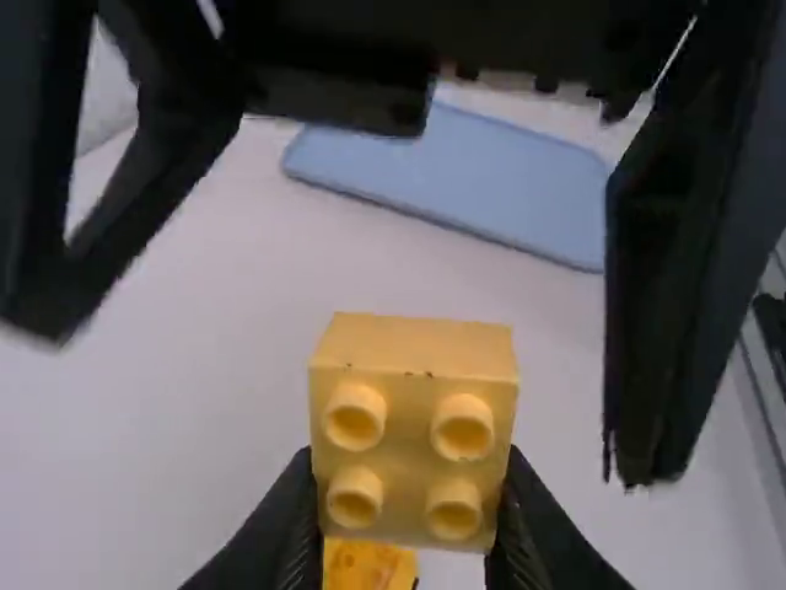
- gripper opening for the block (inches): 1.3
